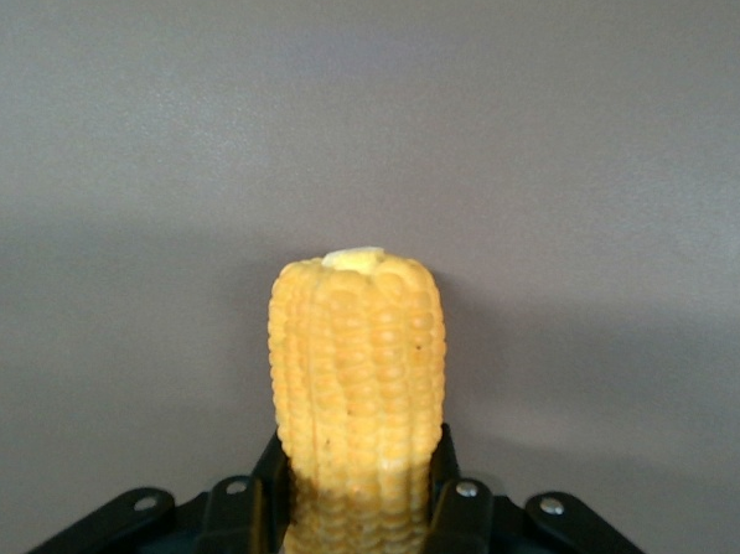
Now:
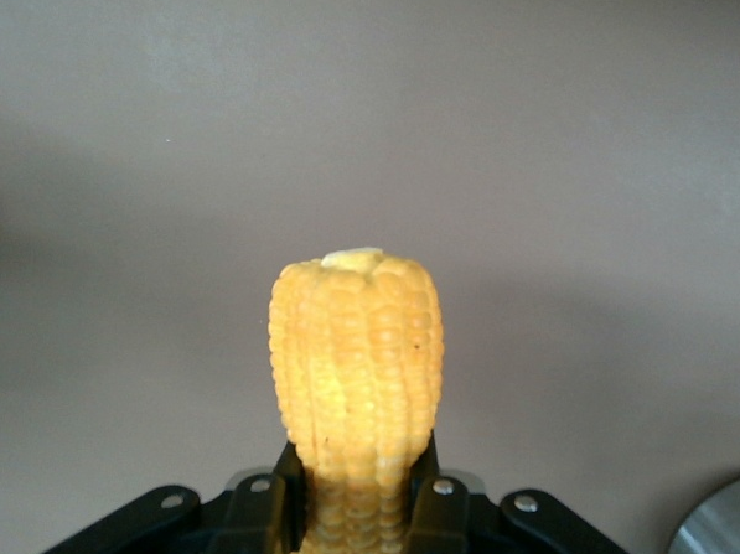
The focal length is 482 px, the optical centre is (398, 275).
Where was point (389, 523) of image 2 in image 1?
moved
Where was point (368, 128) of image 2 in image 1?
[225, 85]
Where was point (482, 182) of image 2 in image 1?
[520, 203]
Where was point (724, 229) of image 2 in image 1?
out of view
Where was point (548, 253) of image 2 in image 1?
[702, 373]
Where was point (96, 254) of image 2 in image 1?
out of view
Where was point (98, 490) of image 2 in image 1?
out of view
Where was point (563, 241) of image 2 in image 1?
[739, 340]
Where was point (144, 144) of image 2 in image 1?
out of view
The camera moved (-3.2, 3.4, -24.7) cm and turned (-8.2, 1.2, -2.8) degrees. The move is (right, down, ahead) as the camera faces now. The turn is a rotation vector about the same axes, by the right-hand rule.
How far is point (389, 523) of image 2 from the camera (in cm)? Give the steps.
Match in image 1: it moved, so can't triangulate
Depth ≈ 12.5 cm
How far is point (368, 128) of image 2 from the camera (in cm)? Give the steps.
Match in image 1: (225, 85)
Lens distortion: small
With the camera's turn undone = (225, 85) rotated by (8.2, -1.2, 2.8) degrees = (212, -11)
Shift in x = 212 − 368 = -156 px
Pixels from centre = 212 − 398 = -186 px
Depth = (focal length × move right − pixels from centre × move ahead) ÷ shift = (482 × (-3.2) − (-186) × (-24.7)) ÷ (-156) = (-1542.4 − 4594.2) ÷ (-156) = -6136.6 ÷ (-156) = 39.3 cm
